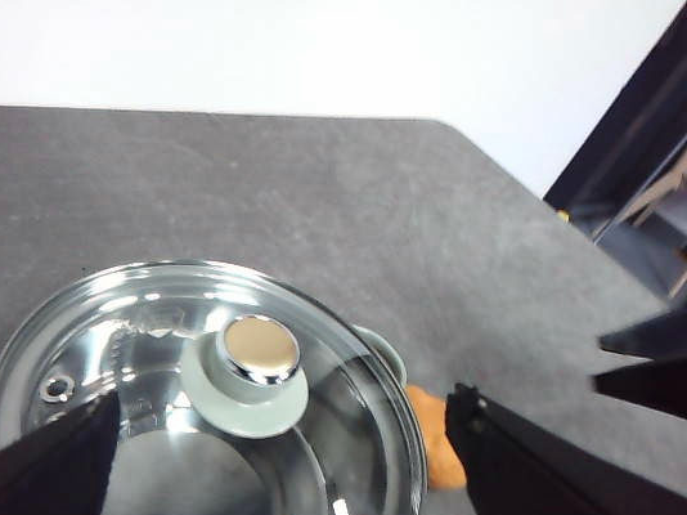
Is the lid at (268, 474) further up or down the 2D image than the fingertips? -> down
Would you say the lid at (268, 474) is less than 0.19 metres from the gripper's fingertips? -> nope
